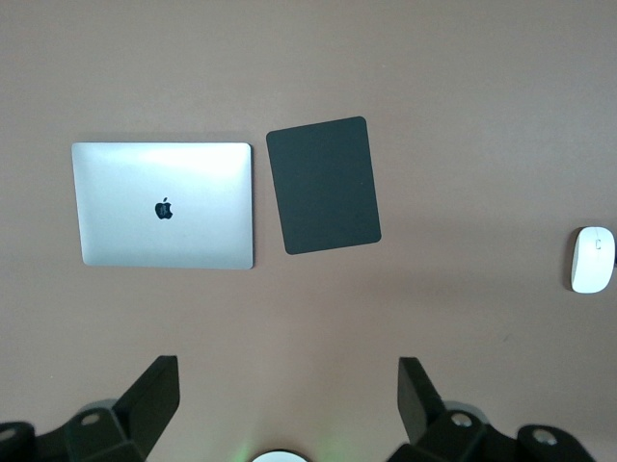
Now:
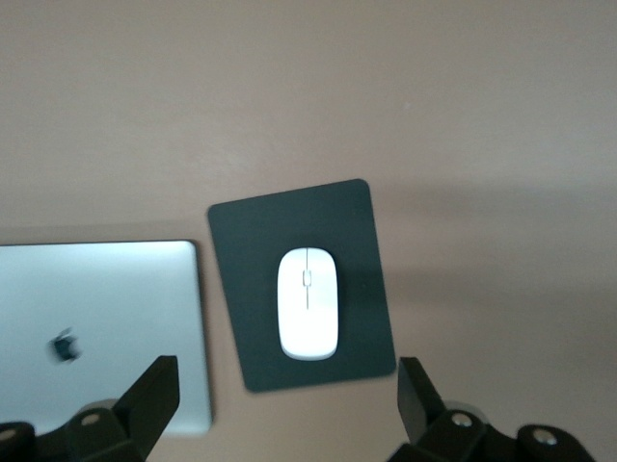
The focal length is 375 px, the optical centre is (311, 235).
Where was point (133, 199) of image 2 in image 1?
[214, 116]
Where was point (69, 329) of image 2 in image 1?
[166, 198]
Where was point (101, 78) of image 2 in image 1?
[200, 40]
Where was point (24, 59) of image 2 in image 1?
[154, 27]
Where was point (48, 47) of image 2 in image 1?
[169, 20]
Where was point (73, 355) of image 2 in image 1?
[168, 216]
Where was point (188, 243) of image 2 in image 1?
[247, 145]
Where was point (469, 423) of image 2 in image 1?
on the gripper
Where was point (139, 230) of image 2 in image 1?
[216, 135]
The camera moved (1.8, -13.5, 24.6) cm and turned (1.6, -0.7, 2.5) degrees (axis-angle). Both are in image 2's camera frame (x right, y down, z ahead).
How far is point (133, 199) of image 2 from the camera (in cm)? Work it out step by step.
Same point in image 1: (214, 116)
Lens distortion: small
Corrected for the turn = (214, 116) rotated by (-1.6, 0.7, -2.5) degrees = (215, 132)
Parallax in x = 215 - 133 = 82 px
Pixels from centre = 215 - 311 = -96 px
Depth = (focal length · move right - pixels from centre · move ahead) / parallax = (375 · 1.8 - (-96) · 24.6) / 82 = (675 - (-2361.6)) / 82 = 3036.6 / 82 = 37.0 cm
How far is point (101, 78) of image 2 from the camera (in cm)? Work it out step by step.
Same point in image 1: (200, 40)
Lens distortion: small
Corrected for the turn = (200, 40) rotated by (-1.6, 0.7, -2.5) degrees = (198, 59)
Parallax in x = 198 - 101 = 97 px
Pixels from centre = 198 - 311 = -113 px
Depth = (focal length · move right - pixels from centre · move ahead) / parallax = (375 · 1.8 - (-113) · 24.6) / 97 = (675 - (-2779.8)) / 97 = 3454.8 / 97 = 35.6 cm
